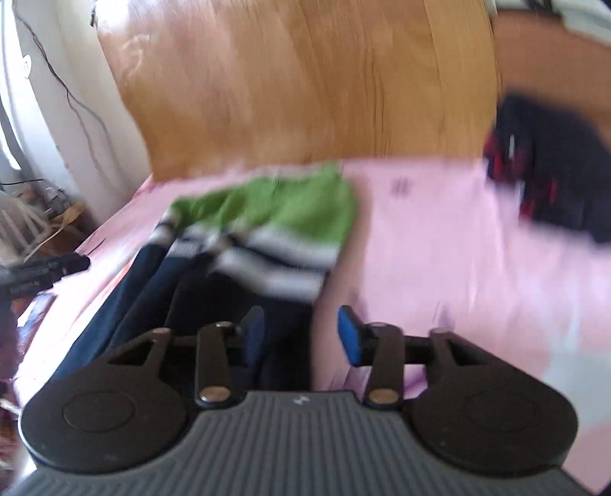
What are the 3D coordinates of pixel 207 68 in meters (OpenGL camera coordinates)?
(-0.179, 0.332, -0.398)

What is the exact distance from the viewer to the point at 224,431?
4.6cm

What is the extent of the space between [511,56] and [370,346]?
381 mm

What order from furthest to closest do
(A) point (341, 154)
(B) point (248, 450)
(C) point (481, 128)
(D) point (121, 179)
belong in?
(D) point (121, 179)
(A) point (341, 154)
(C) point (481, 128)
(B) point (248, 450)

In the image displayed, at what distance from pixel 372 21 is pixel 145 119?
0.521 meters

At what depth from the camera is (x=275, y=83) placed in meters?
0.365

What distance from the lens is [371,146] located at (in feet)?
1.125

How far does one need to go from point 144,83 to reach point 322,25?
43.7 centimetres

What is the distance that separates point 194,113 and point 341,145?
0.990 feet

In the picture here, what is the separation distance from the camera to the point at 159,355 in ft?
0.225

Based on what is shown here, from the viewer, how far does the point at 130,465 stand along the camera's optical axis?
32 mm

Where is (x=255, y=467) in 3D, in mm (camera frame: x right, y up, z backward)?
(-9, -37, -38)

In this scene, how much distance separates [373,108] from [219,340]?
34.2cm

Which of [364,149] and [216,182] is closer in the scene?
[364,149]

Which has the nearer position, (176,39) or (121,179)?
(176,39)

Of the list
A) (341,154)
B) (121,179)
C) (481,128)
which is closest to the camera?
(481,128)

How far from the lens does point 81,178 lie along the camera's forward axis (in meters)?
0.616

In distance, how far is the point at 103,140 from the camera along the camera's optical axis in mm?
623

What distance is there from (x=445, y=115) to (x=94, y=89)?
0.920 metres

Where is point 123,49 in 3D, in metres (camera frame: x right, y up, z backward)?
(-0.454, 0.504, -0.436)

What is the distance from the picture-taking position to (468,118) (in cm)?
26.9

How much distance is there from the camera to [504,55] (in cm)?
21.7

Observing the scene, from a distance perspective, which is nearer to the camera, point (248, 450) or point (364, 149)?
point (248, 450)
